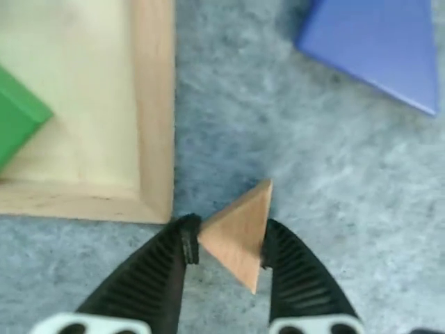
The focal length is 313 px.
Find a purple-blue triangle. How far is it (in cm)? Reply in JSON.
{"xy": [376, 42], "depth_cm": 8.0}
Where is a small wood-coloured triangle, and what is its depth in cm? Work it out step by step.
Pixel: (240, 236)
Opposite edges: (200, 227), (263, 236)
Size in the image = √((263 − 200)² + (236 − 227)²) = 64 px
Physical size ≈ 2.2 cm
Distance = focal length × physical size ÷ size in the image = 313 × 2.2 ÷ 64 = 10.8 cm
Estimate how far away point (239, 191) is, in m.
0.111
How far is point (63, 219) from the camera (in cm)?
11.7
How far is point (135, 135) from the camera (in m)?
0.099
